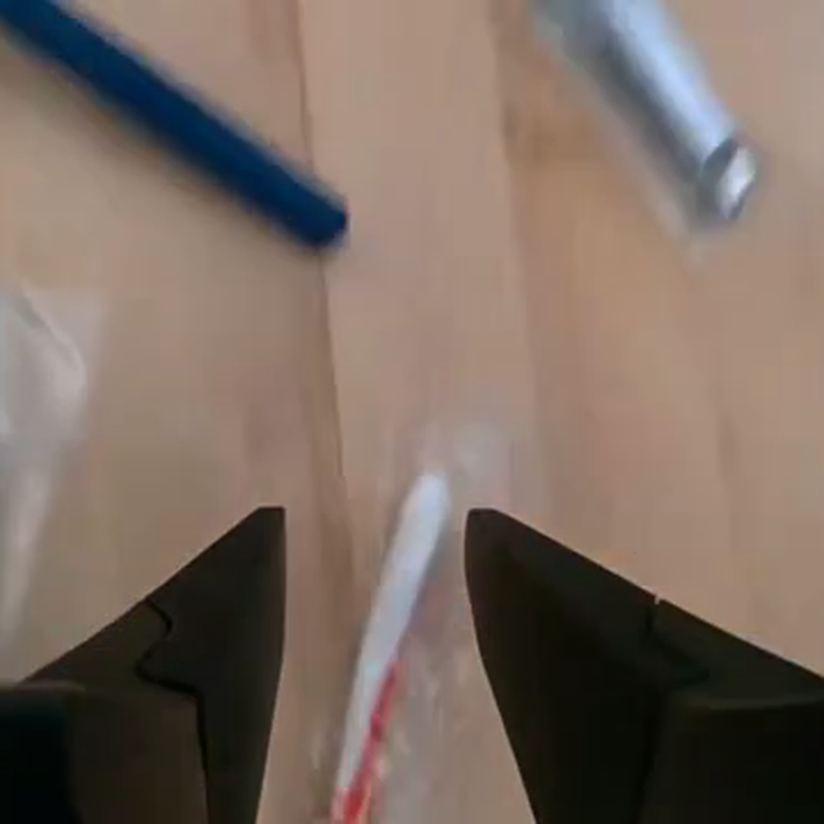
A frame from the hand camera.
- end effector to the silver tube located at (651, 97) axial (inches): 3.7
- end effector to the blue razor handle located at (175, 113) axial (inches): 2.3
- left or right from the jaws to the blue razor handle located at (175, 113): left
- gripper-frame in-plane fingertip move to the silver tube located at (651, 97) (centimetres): right 7.0, up 6.8
